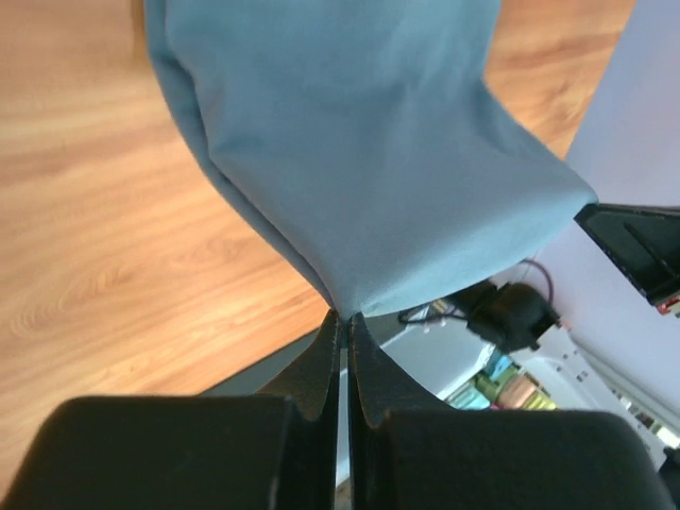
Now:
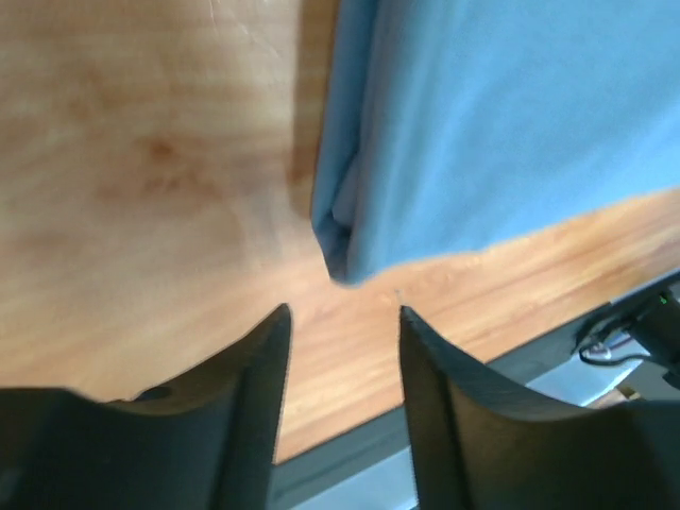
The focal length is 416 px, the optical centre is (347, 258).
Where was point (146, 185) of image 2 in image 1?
out of view
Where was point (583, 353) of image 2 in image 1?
[403, 317]
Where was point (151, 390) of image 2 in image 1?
on the gripper
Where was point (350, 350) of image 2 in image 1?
[160, 311]
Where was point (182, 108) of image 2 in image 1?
out of view
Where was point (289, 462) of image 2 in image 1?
hidden
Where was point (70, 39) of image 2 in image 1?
out of view
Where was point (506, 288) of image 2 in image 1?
hidden
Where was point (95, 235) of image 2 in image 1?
out of view
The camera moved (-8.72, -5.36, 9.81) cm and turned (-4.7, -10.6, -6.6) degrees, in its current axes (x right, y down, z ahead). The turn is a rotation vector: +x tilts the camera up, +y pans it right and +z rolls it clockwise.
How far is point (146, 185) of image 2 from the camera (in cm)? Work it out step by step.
In image 1: out of view, so can't triangulate
Estimated depth ~ 11.8 cm
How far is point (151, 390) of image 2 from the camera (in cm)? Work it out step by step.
In image 1: it moves with the camera, so can't triangulate
Estimated depth ~ 7.6 cm
